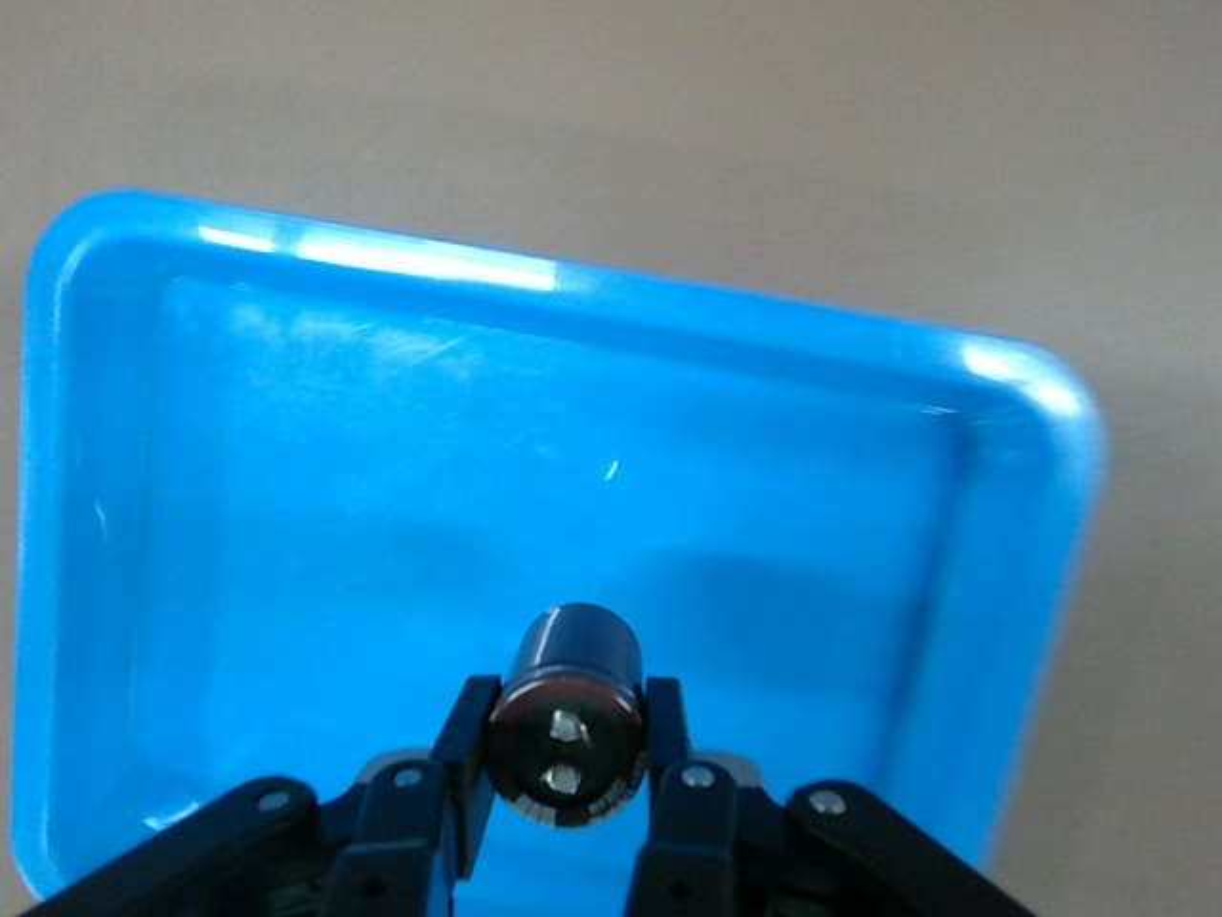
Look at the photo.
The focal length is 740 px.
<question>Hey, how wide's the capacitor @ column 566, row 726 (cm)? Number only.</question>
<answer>2.8</answer>
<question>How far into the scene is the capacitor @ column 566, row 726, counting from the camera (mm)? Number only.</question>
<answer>141</answer>
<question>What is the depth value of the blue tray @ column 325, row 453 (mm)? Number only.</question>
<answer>263</answer>
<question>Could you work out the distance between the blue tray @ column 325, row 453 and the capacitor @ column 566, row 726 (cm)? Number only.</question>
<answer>16.3</answer>
